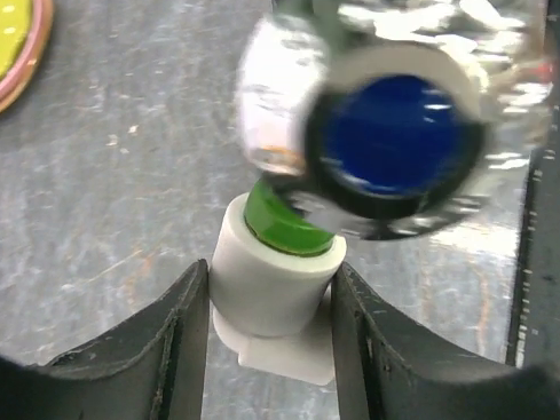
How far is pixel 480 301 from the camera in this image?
0.327 meters

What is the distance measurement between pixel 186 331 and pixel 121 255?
0.334 metres

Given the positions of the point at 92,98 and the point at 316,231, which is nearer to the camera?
the point at 316,231

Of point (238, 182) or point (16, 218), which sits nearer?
point (238, 182)

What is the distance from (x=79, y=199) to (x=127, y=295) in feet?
0.364

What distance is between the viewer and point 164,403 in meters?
0.078

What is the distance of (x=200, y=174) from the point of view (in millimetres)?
408

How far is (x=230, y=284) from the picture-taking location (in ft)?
0.356

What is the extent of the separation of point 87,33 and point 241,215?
1.521 ft

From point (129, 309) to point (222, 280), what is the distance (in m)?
0.311

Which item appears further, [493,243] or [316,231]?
[493,243]

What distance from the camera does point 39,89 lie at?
481 mm

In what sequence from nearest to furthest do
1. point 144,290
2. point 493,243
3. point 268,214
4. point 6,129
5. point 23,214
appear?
1. point 268,214
2. point 493,243
3. point 144,290
4. point 23,214
5. point 6,129

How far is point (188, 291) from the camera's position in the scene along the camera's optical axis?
11.5 cm

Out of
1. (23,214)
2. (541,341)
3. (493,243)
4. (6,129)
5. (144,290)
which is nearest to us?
(541,341)

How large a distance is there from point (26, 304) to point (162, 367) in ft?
1.337

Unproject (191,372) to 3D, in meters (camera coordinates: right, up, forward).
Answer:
(-0.021, -0.038, 0.105)

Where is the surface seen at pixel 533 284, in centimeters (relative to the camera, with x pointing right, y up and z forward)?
(18.2, -5.4, 32.0)

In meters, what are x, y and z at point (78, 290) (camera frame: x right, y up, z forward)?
(-0.184, -0.073, 0.407)

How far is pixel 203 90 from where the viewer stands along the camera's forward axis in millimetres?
431

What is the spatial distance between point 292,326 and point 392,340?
0.031 m

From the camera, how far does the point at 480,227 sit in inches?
13.41

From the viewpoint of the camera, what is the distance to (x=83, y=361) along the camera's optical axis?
0.071 m
